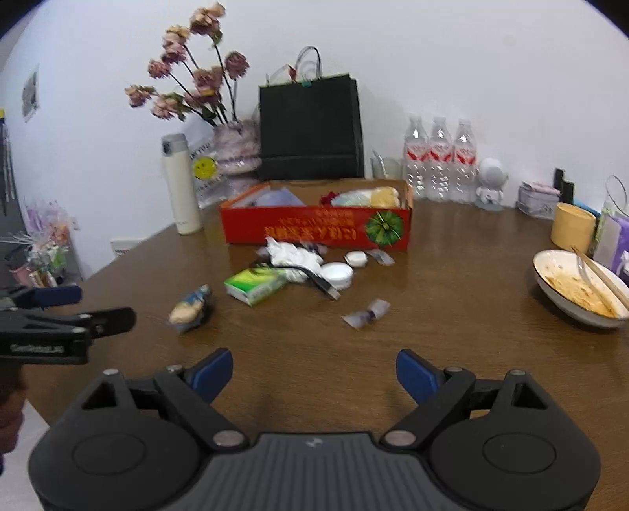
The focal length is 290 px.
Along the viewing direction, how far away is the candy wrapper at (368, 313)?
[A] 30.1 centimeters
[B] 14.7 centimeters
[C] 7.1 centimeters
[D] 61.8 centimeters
[A] 30.1 centimeters
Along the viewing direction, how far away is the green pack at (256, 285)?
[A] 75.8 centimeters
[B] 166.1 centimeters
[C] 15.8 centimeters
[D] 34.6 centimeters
[D] 34.6 centimeters
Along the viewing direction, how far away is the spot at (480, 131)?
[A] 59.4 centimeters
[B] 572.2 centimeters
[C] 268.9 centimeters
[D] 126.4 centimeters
[A] 59.4 centimeters
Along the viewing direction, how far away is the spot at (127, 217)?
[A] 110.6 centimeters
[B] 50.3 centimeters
[A] 110.6 centimeters
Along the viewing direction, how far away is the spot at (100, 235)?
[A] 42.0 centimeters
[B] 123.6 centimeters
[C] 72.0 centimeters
[B] 123.6 centimeters
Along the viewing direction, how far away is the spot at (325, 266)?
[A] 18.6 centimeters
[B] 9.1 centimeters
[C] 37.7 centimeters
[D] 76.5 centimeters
[C] 37.7 centimeters
